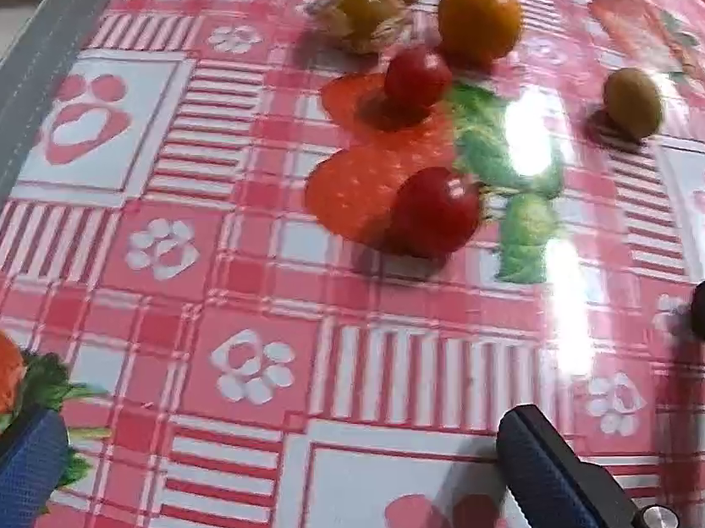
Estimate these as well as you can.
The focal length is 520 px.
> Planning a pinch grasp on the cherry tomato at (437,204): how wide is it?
2.2 centimeters
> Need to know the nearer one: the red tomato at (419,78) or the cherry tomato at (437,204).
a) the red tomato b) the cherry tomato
b)
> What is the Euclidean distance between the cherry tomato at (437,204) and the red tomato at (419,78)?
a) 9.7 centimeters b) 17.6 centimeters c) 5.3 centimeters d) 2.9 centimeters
c)
